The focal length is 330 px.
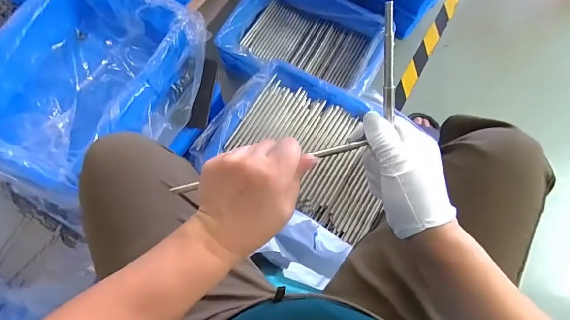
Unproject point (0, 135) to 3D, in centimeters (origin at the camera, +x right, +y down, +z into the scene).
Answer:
(-59.0, -5.2, 66.5)

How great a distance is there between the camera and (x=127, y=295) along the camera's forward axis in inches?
10.62

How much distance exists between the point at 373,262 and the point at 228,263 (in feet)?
0.83

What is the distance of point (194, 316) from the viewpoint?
1.335ft

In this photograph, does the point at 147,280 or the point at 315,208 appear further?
the point at 315,208

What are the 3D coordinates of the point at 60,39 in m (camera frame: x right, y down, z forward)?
(-0.503, -0.271, 0.713)

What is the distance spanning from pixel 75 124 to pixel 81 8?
27.2 centimetres

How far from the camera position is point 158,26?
70.5cm

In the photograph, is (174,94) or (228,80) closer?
(174,94)

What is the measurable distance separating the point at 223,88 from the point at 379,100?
0.48 meters

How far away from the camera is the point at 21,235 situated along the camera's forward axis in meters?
0.73

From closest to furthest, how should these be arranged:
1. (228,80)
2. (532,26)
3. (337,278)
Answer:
(337,278) < (228,80) < (532,26)

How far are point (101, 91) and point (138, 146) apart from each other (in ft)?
1.18

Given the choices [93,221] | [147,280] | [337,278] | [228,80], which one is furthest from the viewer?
[228,80]

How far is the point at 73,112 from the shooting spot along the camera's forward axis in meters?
0.68

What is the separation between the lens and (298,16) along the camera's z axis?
1015 millimetres

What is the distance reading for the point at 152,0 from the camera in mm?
634

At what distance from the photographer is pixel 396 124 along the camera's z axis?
12.03 inches

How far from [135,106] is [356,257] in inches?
18.68

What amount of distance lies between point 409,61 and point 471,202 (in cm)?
74.3

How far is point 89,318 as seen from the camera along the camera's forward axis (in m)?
0.26

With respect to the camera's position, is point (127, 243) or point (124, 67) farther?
point (124, 67)

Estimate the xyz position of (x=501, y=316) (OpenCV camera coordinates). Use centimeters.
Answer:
(17.7, 12.7, 27.9)
